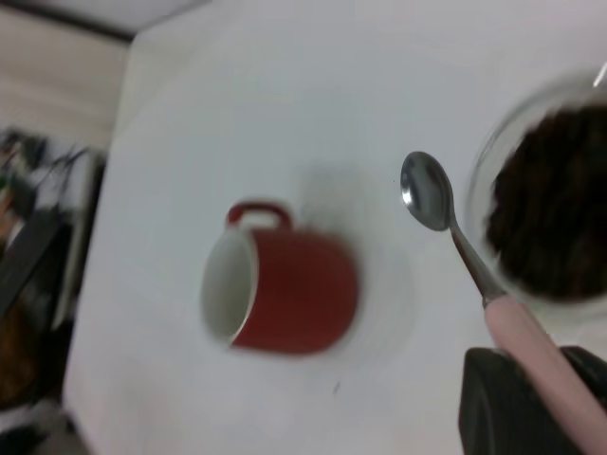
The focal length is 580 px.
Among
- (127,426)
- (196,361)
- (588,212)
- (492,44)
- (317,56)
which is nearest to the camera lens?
(588,212)

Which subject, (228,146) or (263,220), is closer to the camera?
(263,220)

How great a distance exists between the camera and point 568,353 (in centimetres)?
11.9

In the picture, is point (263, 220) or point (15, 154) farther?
point (15, 154)

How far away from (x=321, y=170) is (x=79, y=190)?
3.381ft

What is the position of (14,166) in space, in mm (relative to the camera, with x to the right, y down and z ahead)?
(-998, -234, 2051)

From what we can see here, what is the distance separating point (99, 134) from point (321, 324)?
2.225 feet

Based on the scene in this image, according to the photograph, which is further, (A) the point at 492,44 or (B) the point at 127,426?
(B) the point at 127,426

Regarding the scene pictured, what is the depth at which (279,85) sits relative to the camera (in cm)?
53.1

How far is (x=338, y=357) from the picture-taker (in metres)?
0.414

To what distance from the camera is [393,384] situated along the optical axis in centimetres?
36.7

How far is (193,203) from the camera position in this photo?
2.139 ft

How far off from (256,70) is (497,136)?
0.375 metres

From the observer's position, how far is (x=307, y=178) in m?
0.474

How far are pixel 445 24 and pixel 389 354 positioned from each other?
215 millimetres

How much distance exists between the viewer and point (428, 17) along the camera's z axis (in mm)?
384

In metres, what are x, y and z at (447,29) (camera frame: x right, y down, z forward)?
(0.094, -0.129, 0.369)

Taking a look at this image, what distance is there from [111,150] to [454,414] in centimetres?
75.8

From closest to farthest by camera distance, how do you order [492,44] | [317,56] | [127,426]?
[492,44]
[317,56]
[127,426]

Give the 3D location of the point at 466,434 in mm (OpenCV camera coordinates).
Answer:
(37, 44, 128)

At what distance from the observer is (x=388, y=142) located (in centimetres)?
40.0

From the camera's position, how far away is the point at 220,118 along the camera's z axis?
2.044 feet

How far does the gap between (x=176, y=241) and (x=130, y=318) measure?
0.158 meters
